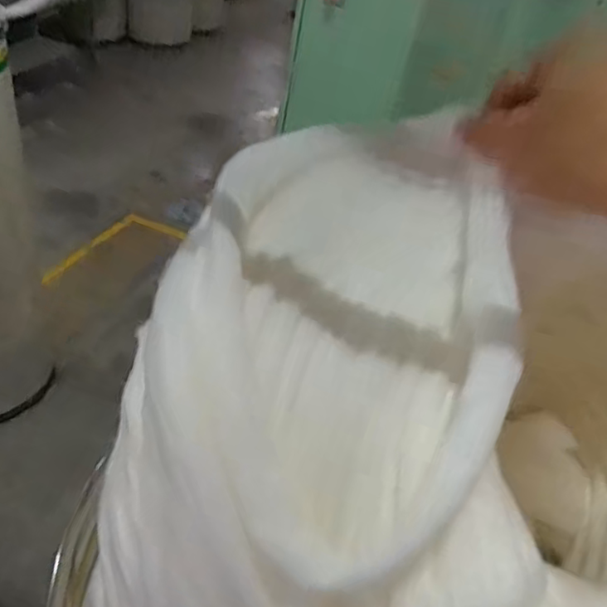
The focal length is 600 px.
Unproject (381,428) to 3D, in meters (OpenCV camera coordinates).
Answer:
(0.030, 0.052, 0.248)

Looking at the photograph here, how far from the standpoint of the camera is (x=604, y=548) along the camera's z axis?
0.379 m

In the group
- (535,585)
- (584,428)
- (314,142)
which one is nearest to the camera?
(535,585)

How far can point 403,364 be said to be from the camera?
26.6cm

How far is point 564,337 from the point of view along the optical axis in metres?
0.392

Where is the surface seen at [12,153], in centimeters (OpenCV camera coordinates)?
(-76.3, -38.6, 152.9)

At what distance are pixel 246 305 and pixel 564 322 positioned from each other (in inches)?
8.53

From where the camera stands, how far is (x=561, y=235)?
37.0cm

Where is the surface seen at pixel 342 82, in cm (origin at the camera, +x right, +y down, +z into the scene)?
(11.4, -75.3, 228.4)

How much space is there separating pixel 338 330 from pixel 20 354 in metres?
1.710

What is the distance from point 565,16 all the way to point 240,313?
6.171ft

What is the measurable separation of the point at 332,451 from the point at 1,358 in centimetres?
174.0

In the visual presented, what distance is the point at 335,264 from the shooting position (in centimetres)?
29.5

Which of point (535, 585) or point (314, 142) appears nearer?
point (535, 585)

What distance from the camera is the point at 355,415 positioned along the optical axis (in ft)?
0.823

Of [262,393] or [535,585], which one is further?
[262,393]

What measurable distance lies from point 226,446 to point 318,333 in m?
0.069

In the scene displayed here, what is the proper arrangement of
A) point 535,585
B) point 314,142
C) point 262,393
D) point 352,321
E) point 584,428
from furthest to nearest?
point 584,428 > point 314,142 > point 352,321 > point 262,393 > point 535,585

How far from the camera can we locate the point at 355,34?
2.228 meters

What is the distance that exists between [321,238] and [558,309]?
6.62 inches

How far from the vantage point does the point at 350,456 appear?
0.240m

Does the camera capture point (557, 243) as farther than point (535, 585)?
Yes

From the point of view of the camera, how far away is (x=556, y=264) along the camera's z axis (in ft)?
1.239
